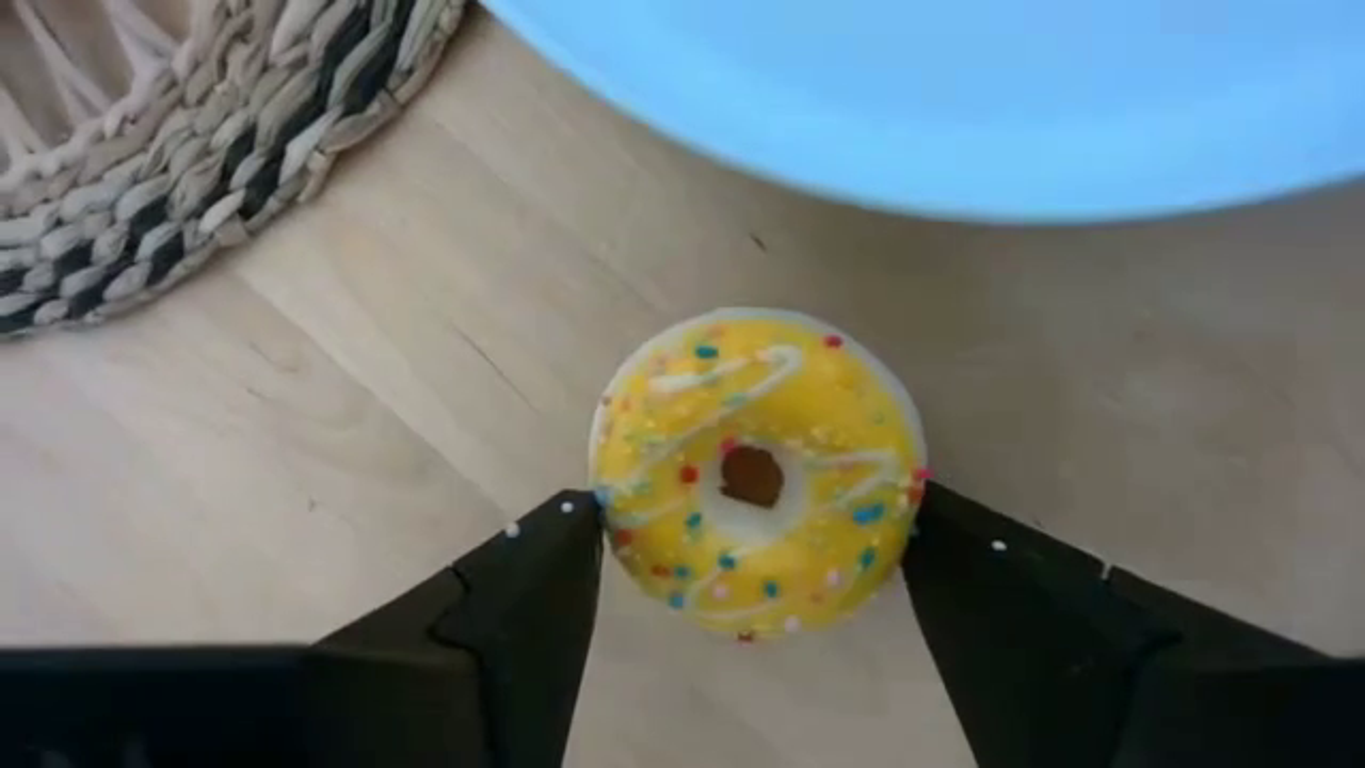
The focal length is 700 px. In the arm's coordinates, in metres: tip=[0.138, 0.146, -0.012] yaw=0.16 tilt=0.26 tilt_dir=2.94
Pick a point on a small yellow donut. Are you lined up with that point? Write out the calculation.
Small yellow donut: pixel (760, 470)
Where the gripper would land: (758, 513)
Gap right in the picture ≈ 0.002 m
Gap up in the picture ≈ 0.012 m
Picture right, in the arm's axes = (cos(yaw), sin(yaw)) = (cos(0.16), sin(0.16)) = (0.987, 0.159)
Picture up, in the arm's axes = (-sin(yaw), cos(yaw)) = (-0.159, 0.987)
Move = gap right * picture right + gap up * picture up = 0.002 * (0.987, 0.159) + 0.012 * (-0.159, 0.987) = (0.000, 0.012) m
New position = tip + move = (0.138, 0.146) + (0.000, 0.012) = (0.138, 0.158) m
Length of the move = sqrt(0.000^2 + 0.012^2) = 0.012 m
Lined up (within 0.02 m)? 0.012 < 0.02, so yes
